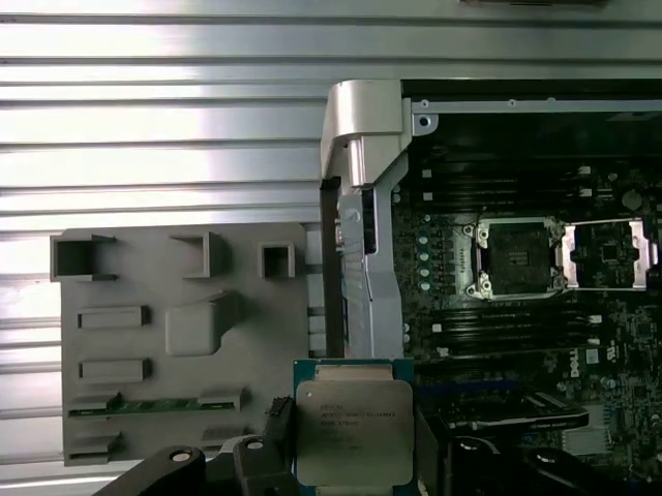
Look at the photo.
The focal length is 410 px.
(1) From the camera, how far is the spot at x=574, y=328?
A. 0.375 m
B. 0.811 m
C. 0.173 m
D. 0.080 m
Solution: A
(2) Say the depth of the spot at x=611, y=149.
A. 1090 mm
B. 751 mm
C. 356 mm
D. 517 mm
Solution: C
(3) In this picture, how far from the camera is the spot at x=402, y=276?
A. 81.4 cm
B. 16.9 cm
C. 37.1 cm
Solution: C
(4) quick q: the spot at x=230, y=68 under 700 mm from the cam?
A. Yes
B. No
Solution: A
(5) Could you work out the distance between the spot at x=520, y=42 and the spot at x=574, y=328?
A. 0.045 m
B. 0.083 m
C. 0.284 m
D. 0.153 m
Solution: C
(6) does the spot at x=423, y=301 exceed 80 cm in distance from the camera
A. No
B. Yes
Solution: A
